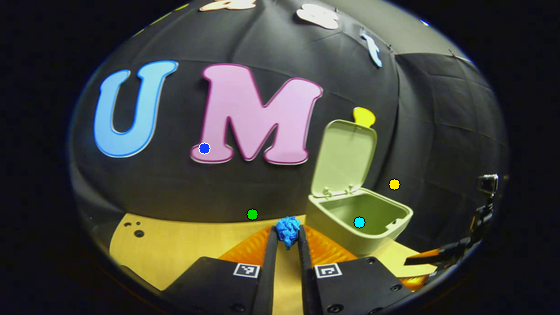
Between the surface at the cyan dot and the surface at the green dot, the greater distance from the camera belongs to the surface at the green dot.
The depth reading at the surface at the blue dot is 0.365 m.
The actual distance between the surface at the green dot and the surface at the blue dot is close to 0.319 m.
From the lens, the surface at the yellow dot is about 0.615 m away.
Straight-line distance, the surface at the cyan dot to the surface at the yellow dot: 0.475 m.
